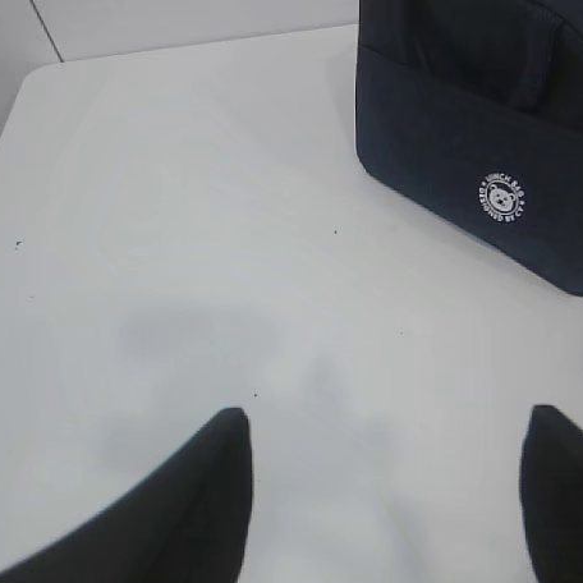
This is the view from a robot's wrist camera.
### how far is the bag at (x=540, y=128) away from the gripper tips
approx 290 millimetres

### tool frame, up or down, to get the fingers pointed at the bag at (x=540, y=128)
up

